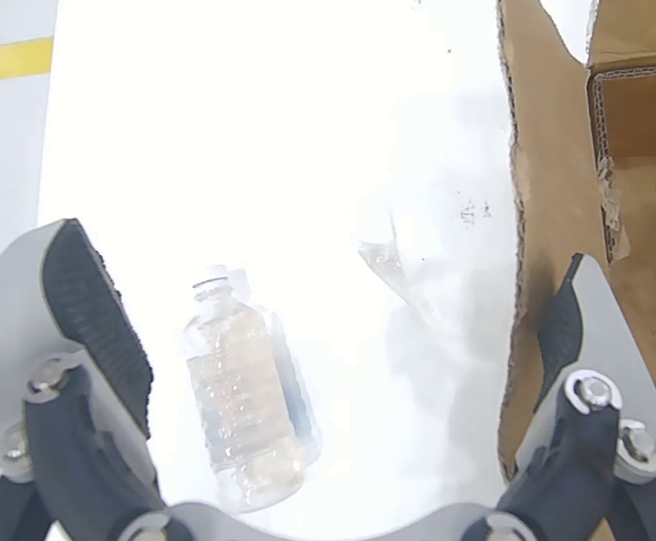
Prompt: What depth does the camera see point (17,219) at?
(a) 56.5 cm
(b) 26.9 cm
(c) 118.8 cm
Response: c

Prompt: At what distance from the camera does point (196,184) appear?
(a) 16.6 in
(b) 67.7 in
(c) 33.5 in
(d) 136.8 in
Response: a

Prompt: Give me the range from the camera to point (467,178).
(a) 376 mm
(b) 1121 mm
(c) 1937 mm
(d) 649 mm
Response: a

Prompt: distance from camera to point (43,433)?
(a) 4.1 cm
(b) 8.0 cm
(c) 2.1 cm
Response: b

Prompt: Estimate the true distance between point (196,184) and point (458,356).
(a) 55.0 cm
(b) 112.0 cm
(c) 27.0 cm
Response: c

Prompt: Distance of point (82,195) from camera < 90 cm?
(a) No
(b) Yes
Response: b

